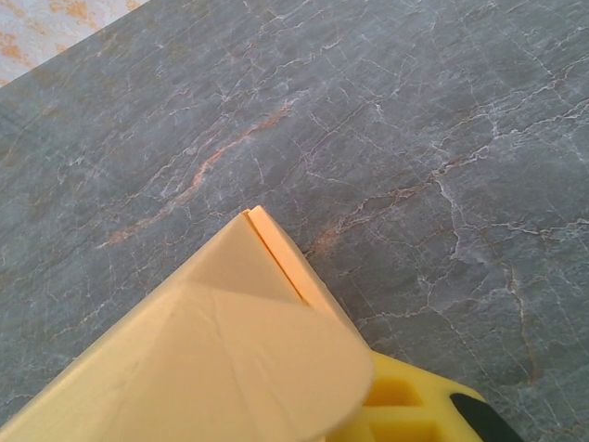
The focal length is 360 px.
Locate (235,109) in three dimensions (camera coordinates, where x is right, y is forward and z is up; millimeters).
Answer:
(-43, 264, 82)

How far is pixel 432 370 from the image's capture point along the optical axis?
141 millimetres

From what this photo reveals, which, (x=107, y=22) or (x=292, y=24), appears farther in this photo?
(x=107, y=22)

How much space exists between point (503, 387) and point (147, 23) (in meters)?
0.453

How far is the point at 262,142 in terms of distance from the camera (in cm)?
23.7

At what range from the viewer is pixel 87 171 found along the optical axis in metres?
0.326

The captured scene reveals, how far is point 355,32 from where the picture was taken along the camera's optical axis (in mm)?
239

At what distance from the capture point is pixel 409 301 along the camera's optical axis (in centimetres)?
15.6

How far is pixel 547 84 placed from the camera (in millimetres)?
165

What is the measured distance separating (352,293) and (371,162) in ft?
0.233

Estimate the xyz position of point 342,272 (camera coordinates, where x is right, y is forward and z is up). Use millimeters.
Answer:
(23, 175, -25)

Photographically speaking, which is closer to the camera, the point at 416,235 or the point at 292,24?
the point at 416,235

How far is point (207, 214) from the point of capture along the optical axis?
0.233 m

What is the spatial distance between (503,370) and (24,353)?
304mm

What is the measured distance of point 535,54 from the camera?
0.571 feet

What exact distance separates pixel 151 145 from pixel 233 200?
0.114 meters

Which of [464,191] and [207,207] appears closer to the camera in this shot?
[464,191]
